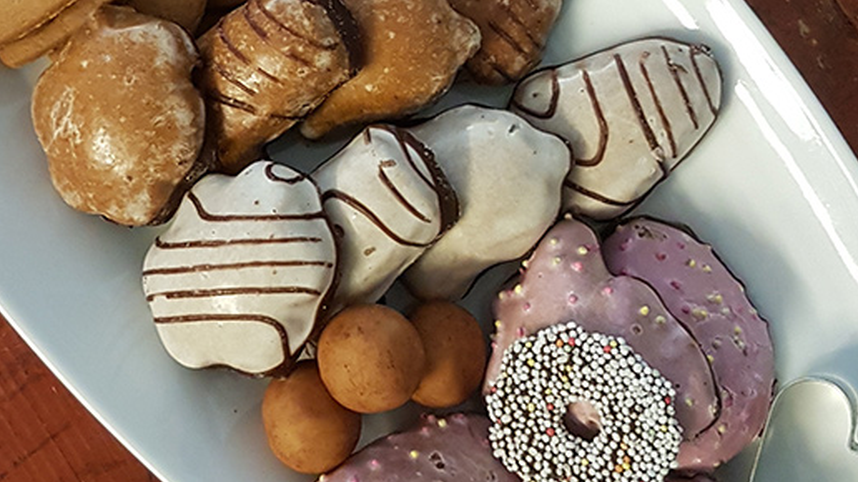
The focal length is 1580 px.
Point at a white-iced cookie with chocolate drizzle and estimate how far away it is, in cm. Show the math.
Location: (624, 117)
Edge pixels: (562, 186), (715, 60)
Size in pixels = √((715 − 562)² + (186 − 60)²) = 198 px
Actual size ≈ 4.7 cm
Depth = focal length × actual size ÷ size in pixels = 1580 × 4.7 ÷ 198 = 37.5 cm
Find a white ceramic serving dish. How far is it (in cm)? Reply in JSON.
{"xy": [747, 195], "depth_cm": 38.4}
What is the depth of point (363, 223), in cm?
35.8
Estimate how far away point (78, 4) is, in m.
0.372
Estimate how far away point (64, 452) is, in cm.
42.6
